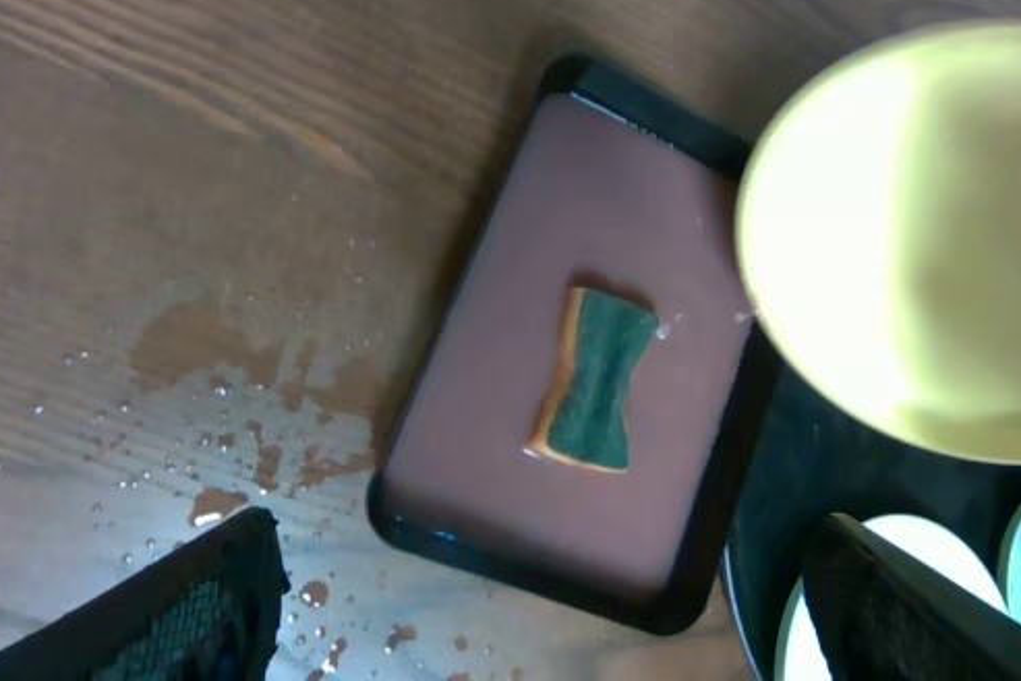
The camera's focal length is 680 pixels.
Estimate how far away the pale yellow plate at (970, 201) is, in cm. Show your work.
Physical size ≈ 18.2 cm
Opposite edges: (970, 23), (970, 456)
Size in the image = 456 - 23 = 433 px
Distance = focal length * physical size / size in the image = 680 * 18.2 / 433 = 28.6 cm
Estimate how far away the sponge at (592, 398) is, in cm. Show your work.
Physical size ≈ 9.2 cm
Opposite edges: (575, 464), (619, 300)
Size in the image = sqrt((619 - 575)^2 + (464 - 300)^2) = 170 px
Distance = focal length * physical size / size in the image = 680 * 9.2 / 170 = 36.8 cm
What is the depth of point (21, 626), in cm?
29.9
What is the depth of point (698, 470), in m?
0.394
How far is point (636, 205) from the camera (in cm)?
39.7
